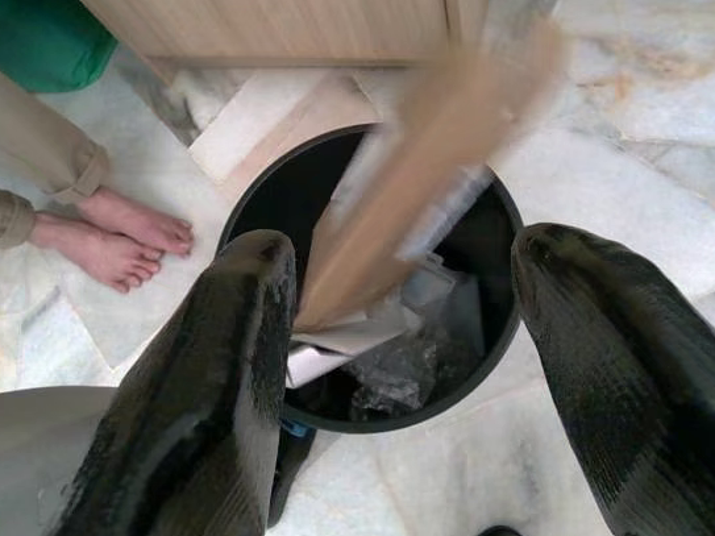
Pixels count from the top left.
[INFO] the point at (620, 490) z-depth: 7 cm.
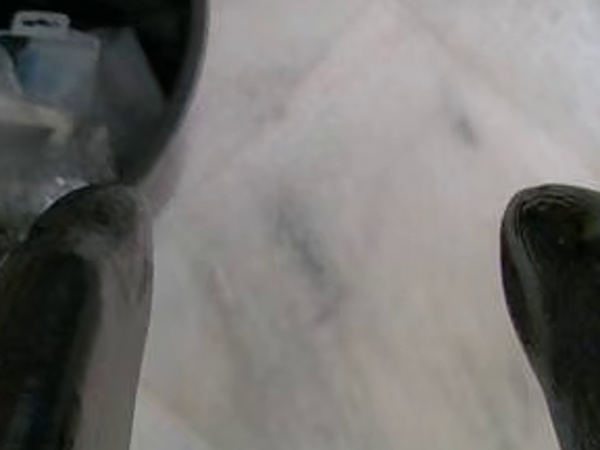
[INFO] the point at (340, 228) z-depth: 68 cm.
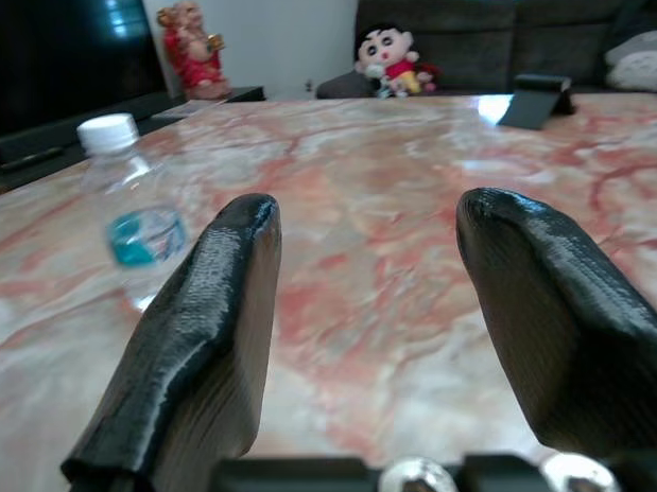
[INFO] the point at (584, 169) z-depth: 47 cm.
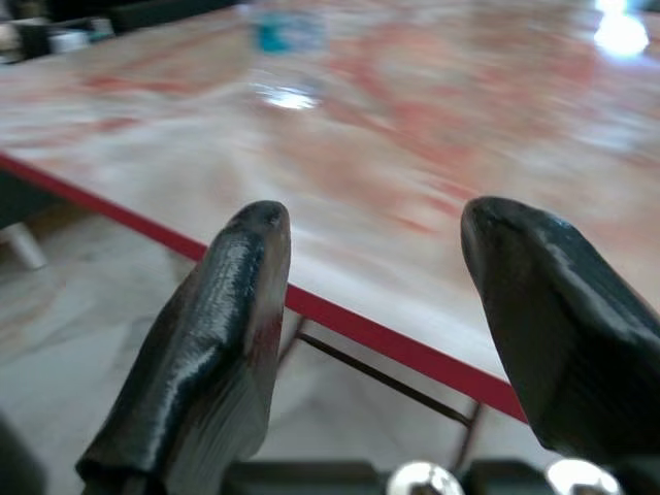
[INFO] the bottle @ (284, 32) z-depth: 31 cm.
